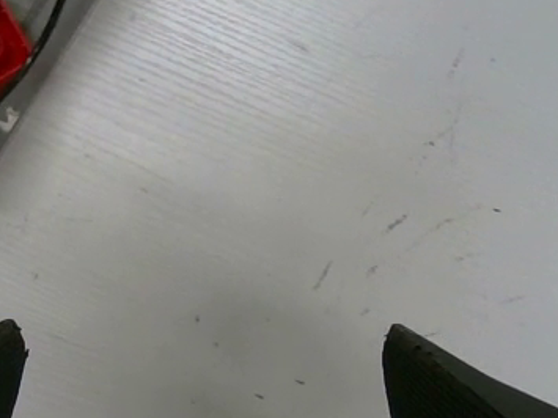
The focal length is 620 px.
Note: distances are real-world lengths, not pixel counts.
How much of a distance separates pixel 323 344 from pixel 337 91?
4.89 inches

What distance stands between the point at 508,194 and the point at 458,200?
0.083 feet

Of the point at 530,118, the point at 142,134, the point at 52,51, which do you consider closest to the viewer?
the point at 52,51

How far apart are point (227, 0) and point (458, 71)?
0.11 meters

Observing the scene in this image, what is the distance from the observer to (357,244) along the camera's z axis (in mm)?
308

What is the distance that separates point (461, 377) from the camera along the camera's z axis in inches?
4.24

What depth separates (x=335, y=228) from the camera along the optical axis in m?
0.31

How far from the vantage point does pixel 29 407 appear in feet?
0.97

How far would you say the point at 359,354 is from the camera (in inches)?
12.33

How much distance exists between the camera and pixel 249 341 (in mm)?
306

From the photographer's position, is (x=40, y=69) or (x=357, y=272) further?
(x=357, y=272)

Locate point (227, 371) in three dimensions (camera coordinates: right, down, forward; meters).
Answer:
(-0.026, 0.083, 0.306)

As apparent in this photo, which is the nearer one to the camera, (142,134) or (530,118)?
(142,134)

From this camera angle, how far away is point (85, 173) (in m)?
0.29

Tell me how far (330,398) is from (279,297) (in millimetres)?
60

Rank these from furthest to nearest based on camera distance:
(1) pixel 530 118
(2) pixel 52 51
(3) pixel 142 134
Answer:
(1) pixel 530 118 → (3) pixel 142 134 → (2) pixel 52 51

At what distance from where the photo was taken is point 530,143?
314 millimetres

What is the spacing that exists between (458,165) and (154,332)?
0.558ft

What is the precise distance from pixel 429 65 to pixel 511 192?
7.5 centimetres

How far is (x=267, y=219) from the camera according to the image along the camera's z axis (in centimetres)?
30.2

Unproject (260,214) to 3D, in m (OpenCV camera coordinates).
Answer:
(-0.010, 0.003, 0.301)

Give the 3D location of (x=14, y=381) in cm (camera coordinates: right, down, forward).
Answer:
(-6.2, 4.1, 13.8)

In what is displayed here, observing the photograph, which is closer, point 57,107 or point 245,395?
point 57,107
